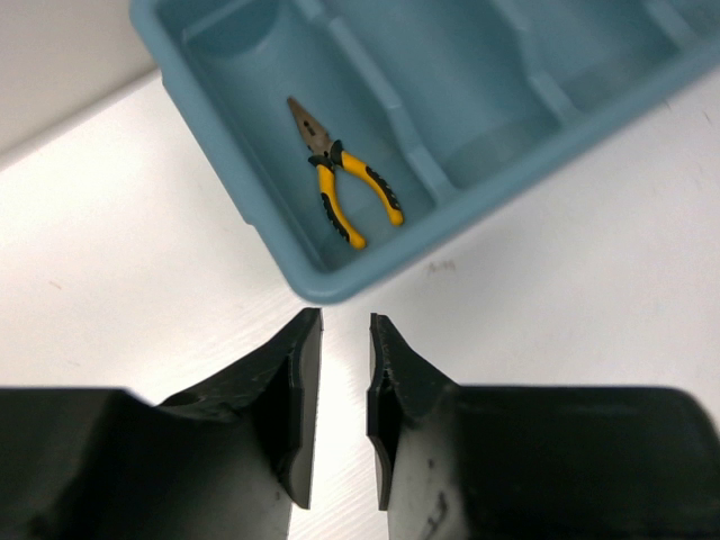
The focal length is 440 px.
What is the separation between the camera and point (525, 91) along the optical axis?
36.5 cm

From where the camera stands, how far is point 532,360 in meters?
0.371

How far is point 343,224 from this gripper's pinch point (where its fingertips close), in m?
0.236

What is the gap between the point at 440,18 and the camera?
0.405m

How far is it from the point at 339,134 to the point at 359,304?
0.507ft

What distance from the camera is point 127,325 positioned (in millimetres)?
391

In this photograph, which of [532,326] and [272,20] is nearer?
[532,326]

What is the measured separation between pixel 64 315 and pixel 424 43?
413 mm

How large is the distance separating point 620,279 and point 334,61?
0.308 m

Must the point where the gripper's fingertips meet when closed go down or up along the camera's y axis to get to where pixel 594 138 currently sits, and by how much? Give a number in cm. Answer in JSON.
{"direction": "up", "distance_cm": 11.2}

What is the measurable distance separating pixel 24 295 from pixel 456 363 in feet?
1.290

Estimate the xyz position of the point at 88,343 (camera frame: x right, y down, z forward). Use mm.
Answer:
(-242, 62, 390)

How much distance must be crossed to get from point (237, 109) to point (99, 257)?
185 mm

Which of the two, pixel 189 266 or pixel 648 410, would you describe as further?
pixel 189 266

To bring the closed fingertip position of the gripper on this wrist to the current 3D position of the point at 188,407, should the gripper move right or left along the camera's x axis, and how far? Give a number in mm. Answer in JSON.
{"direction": "left", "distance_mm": 20}

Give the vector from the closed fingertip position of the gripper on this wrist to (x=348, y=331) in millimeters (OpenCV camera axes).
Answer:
(-4, 33, 232)

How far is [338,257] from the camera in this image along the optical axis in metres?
0.378

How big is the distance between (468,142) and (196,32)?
258 millimetres

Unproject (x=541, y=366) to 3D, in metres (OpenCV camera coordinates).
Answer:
(0.152, 0.077, 0.370)

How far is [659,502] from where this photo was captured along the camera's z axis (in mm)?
29

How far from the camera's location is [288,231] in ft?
1.014

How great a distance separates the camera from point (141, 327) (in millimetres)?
390

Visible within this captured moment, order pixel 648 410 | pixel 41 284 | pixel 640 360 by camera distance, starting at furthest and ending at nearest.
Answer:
pixel 41 284 → pixel 640 360 → pixel 648 410

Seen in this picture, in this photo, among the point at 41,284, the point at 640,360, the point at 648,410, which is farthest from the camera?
the point at 41,284

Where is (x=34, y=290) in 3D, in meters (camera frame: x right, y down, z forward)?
(-0.298, 0.015, 0.400)

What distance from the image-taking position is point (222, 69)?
410 millimetres

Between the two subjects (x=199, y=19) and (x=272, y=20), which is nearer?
(x=199, y=19)
